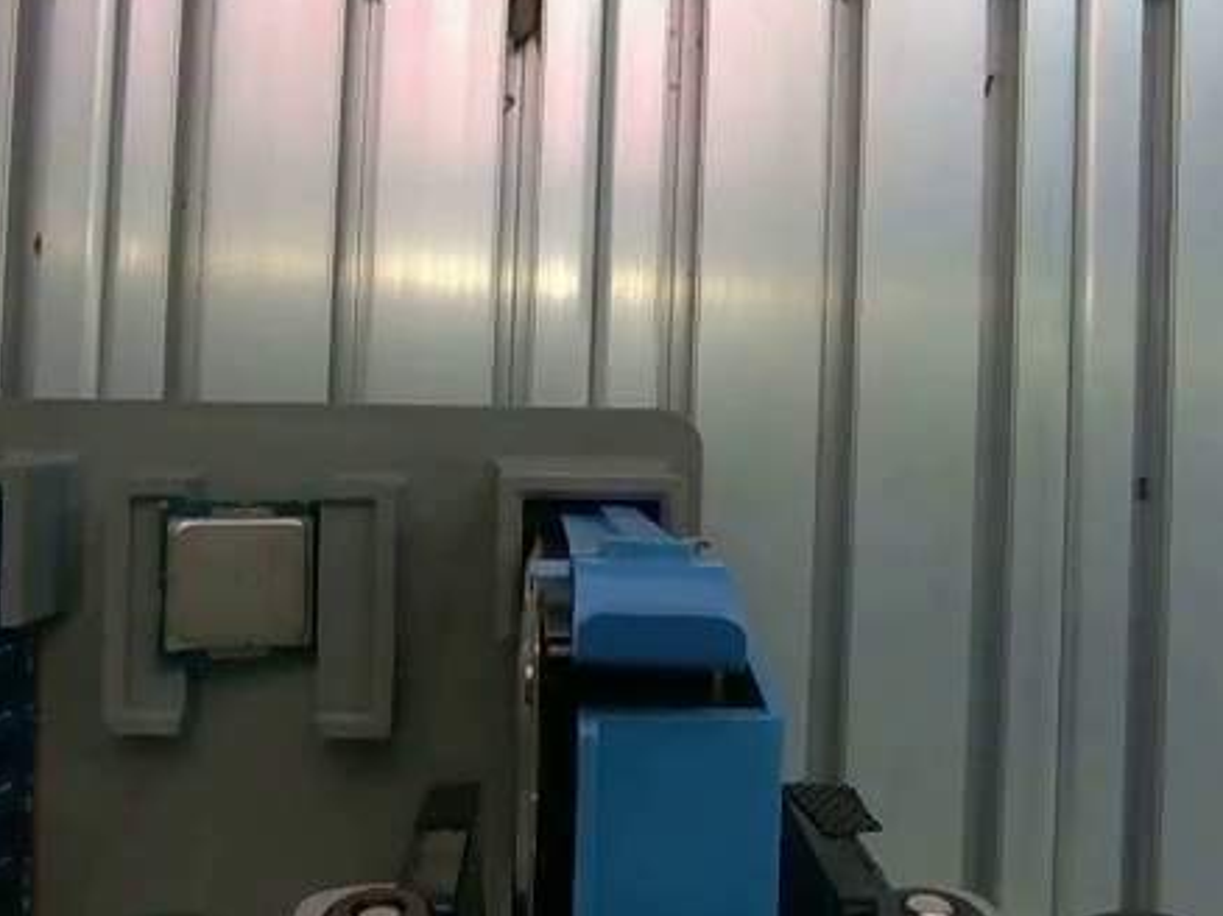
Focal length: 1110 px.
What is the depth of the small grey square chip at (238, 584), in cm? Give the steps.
Actual span ~ 3.2 cm
Edge pixels: (238, 512), (238, 654)
Span in pixels = 654 - 512 = 142 px
Depth = focal length * actual span / span in pixels = 1110 * 3.2 / 142 = 25.0 cm
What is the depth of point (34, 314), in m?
0.271
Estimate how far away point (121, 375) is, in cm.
26.8
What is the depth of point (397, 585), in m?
0.259
